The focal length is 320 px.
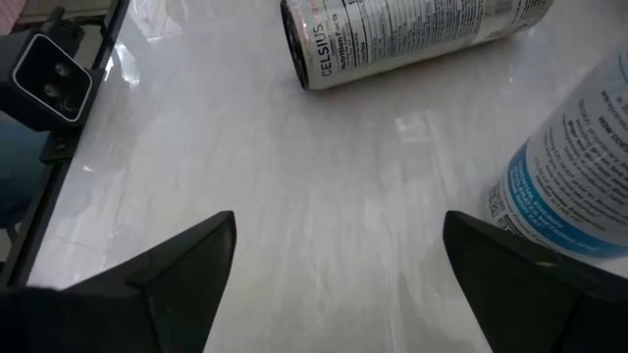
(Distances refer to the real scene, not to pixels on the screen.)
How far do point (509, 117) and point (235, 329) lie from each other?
0.650 feet

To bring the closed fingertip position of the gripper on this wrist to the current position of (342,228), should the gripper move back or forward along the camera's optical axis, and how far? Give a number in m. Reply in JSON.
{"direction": "forward", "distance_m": 0.064}

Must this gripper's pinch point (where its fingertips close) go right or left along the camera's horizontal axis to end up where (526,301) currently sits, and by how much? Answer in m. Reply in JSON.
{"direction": "right", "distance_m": 0.039}

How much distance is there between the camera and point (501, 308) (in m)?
0.081

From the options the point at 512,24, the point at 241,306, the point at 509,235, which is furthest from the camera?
the point at 512,24

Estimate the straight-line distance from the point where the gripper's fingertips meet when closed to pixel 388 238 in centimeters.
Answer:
6.7

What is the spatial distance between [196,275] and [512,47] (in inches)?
9.76

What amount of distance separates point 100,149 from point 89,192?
0.032 metres

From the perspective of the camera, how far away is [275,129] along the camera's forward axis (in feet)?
0.682

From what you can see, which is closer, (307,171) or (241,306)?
(241,306)

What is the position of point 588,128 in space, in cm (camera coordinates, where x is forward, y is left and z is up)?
(9.4, -8.3, 1.4)

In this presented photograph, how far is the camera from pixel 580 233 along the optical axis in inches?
4.51

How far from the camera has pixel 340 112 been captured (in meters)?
0.209

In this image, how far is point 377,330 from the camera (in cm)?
14.8

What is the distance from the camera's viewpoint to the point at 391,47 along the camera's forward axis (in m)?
0.179

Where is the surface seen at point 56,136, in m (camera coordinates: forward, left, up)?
(0.216, 0.175, 0.027)

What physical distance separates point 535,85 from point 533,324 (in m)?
0.186

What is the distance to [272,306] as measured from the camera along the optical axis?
15.8cm

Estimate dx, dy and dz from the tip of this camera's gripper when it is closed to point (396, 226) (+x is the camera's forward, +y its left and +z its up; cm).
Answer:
(6.1, -3.5, -0.9)

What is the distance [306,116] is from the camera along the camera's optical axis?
0.690 ft

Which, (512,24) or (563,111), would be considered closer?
(563,111)

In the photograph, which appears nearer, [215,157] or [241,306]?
[241,306]

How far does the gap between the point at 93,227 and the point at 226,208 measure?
0.081 m

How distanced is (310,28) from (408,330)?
16.1 cm

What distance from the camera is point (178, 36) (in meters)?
0.261

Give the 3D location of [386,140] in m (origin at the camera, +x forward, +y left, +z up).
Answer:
(0.196, -0.045, 0.022)

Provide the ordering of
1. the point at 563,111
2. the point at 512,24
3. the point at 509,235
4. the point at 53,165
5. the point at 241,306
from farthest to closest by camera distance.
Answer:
the point at 53,165 → the point at 512,24 → the point at 241,306 → the point at 563,111 → the point at 509,235
